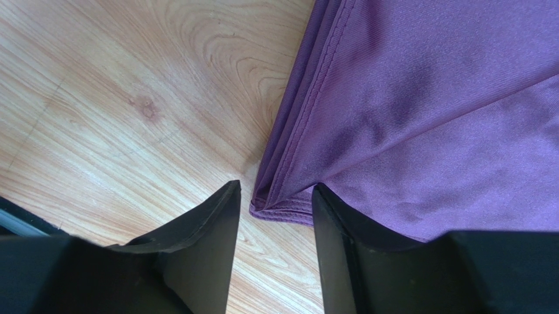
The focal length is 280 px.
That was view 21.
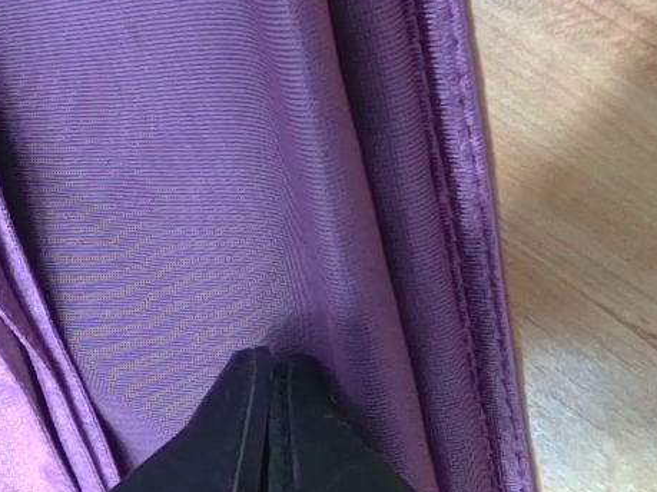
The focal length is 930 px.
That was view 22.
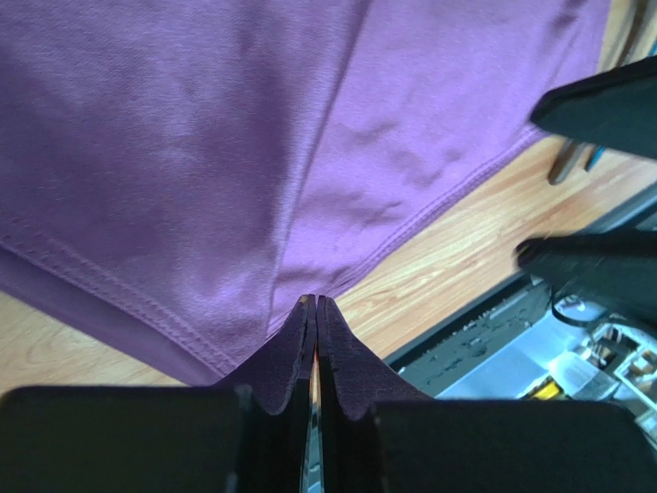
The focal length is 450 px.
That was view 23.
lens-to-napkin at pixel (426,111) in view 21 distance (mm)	140
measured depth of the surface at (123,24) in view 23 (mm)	96
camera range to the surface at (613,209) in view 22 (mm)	113
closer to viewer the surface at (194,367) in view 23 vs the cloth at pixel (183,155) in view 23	cloth at pixel (183,155) in view 23
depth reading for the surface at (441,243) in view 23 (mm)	260
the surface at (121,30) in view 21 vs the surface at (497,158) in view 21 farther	surface at (497,158) in view 21
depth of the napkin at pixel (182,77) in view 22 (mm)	127
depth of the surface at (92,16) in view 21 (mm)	127
